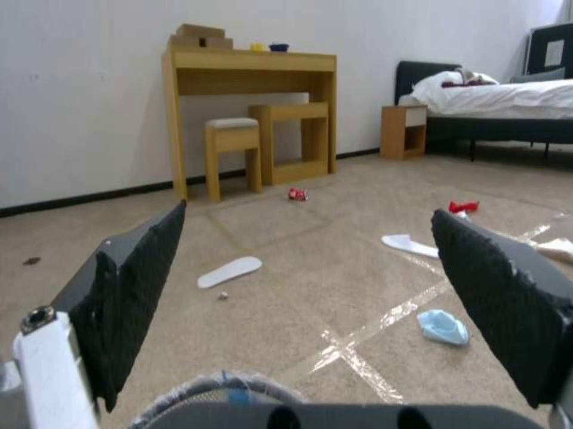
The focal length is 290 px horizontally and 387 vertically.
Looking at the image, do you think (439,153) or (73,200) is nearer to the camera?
(73,200)

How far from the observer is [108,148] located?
2.06 meters

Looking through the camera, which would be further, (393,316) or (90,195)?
(90,195)

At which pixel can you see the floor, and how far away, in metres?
(286,298), 0.978 metres

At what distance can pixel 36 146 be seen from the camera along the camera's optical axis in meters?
1.85

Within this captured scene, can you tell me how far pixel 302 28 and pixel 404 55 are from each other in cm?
148.0

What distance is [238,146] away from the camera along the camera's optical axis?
1.99m

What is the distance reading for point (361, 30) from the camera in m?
3.09

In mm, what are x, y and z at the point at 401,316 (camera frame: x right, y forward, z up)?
(348, 875, -235)

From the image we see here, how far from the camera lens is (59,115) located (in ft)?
6.19

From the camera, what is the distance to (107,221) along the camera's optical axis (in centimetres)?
171.4

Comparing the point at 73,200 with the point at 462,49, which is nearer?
the point at 73,200

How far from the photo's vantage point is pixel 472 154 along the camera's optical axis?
9.596 feet

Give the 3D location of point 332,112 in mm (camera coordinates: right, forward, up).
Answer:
(396, 2528, 645)

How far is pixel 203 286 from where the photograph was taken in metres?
1.06

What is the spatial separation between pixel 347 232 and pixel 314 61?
135.4cm

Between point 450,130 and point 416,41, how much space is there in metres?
1.08

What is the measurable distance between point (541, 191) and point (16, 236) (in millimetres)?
3138
